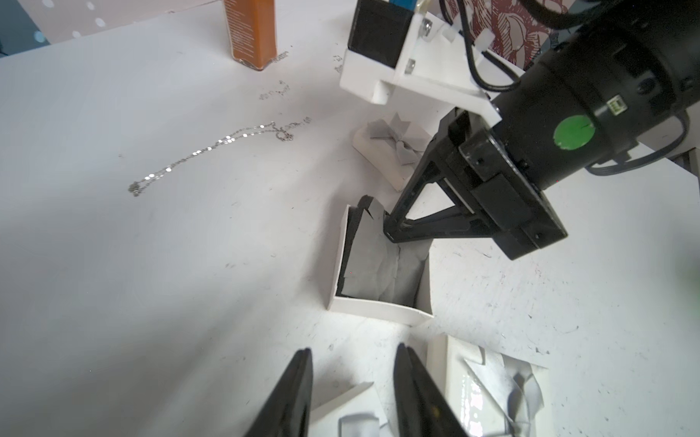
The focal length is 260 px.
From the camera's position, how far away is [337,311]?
20.0 cm

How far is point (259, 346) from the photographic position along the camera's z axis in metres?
0.181

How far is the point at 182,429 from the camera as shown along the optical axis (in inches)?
6.07

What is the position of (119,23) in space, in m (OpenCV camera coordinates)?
(-0.296, -0.235, 0.330)

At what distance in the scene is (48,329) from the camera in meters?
0.164

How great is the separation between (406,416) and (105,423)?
177 mm

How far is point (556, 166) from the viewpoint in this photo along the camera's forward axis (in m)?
0.126

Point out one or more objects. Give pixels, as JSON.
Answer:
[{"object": "necklace", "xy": [209, 150]}]

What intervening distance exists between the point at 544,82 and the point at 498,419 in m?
0.174

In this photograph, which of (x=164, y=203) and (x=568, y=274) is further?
(x=568, y=274)

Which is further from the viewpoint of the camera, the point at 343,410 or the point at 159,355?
the point at 159,355

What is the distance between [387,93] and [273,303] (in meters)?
0.157

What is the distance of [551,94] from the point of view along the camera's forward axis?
119mm

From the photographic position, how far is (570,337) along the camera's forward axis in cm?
22.8

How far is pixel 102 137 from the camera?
233mm

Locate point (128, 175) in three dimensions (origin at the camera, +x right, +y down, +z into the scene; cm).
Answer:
(-18.7, -3.4, 22.1)

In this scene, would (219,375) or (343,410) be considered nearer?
(343,410)

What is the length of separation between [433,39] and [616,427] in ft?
0.970
